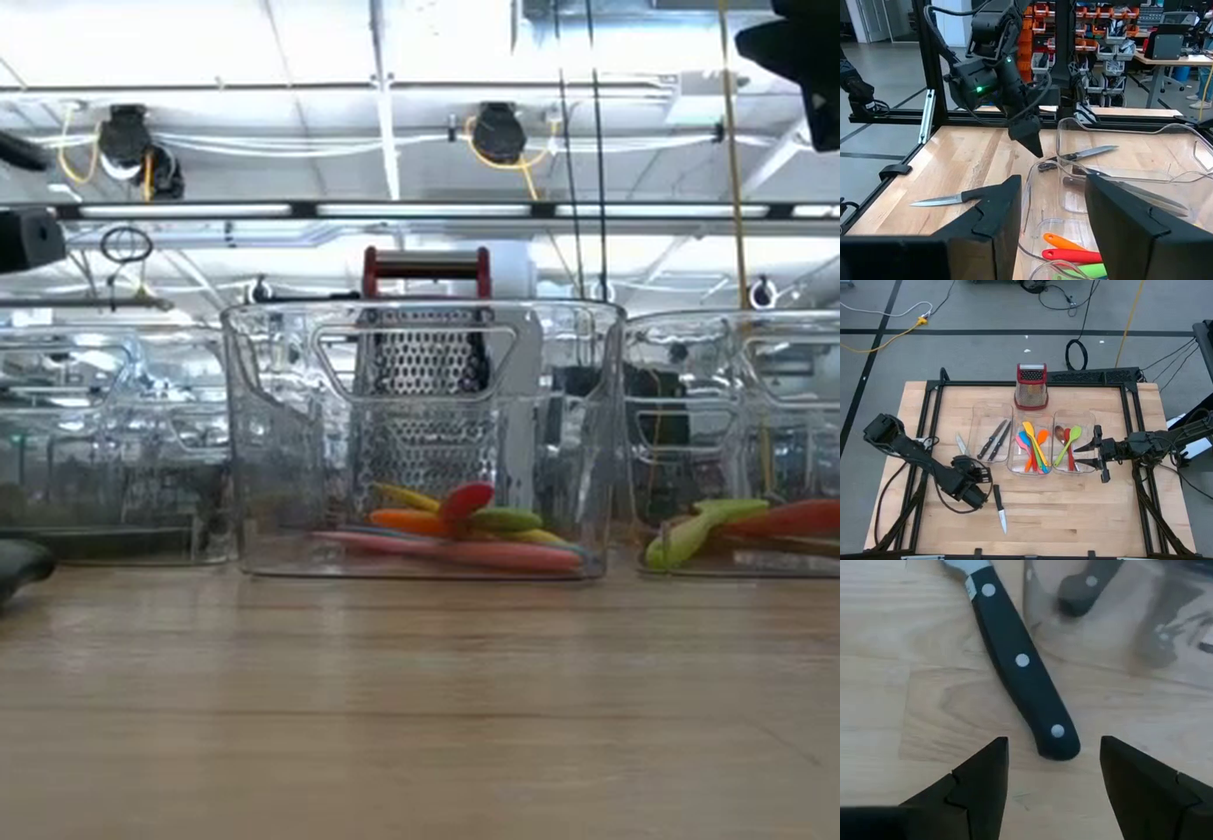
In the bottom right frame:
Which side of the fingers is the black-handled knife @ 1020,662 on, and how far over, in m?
left 0.013 meters
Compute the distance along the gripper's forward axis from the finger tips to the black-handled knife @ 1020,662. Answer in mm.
39 millimeters
